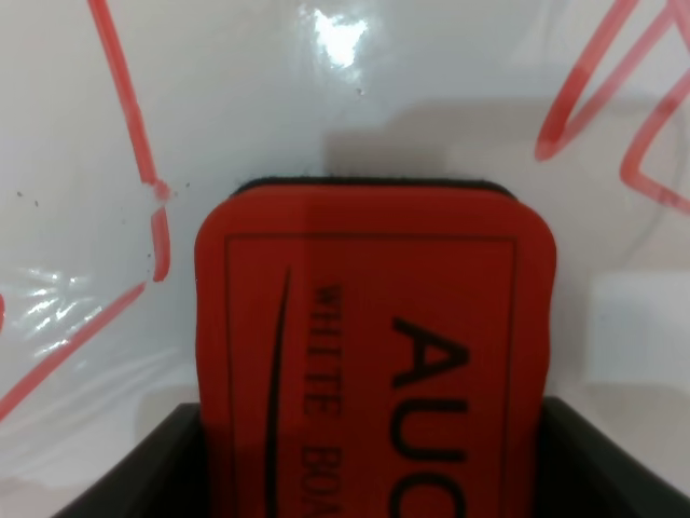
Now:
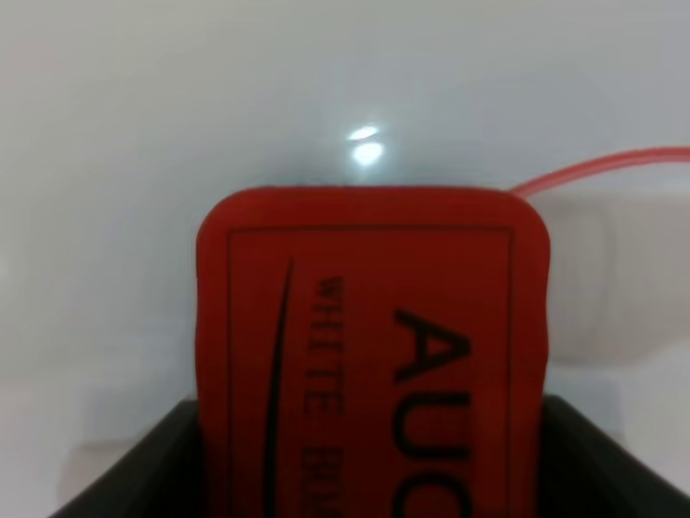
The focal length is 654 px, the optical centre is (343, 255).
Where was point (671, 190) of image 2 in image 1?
out of view
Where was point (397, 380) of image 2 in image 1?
moved
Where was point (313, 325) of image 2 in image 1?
moved
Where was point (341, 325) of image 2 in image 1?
moved
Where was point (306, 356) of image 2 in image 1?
moved
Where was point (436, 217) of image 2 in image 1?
moved
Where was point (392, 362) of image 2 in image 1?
moved
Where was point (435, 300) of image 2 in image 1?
moved
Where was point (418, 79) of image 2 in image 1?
out of view
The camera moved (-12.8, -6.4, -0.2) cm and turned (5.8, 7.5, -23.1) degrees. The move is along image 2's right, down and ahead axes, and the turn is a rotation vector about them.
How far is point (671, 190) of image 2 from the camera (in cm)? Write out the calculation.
Match in image 1: out of view, so can't triangulate
Depth by eye ~ 12.9 cm
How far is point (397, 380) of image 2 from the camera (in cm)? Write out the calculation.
Match in image 1: it moved, so can't triangulate
Depth by eye ~ 10.1 cm
